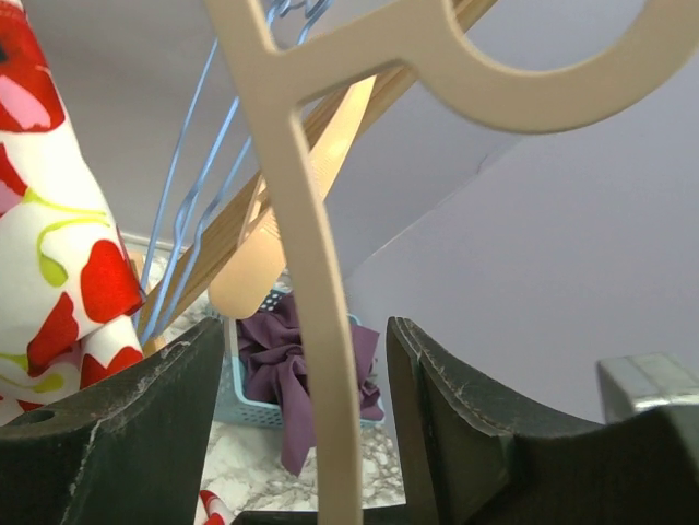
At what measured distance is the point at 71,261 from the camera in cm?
16.8

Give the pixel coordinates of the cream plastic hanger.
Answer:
[299, 220]

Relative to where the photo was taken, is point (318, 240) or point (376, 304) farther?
point (376, 304)

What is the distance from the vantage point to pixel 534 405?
8.1 cm

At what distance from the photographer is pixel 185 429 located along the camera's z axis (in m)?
0.102

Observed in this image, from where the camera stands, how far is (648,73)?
11.7 centimetres

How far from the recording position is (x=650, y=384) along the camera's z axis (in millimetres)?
146

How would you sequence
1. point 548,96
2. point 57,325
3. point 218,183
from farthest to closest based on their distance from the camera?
point 218,183, point 57,325, point 548,96

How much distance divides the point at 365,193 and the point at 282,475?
48.5 centimetres

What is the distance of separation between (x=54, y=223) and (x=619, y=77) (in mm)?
183

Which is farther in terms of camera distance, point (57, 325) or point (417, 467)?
point (57, 325)

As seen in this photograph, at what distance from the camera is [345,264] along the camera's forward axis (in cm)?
106.1

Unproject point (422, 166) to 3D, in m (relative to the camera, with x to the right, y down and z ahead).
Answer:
(0.128, -0.169, 0.848)

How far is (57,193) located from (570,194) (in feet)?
2.630

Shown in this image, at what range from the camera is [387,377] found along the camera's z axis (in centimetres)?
99.8

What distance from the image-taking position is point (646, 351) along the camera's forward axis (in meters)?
0.699

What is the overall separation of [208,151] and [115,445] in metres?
0.629

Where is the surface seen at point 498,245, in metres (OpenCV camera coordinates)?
(0.271, -0.031, 0.876)
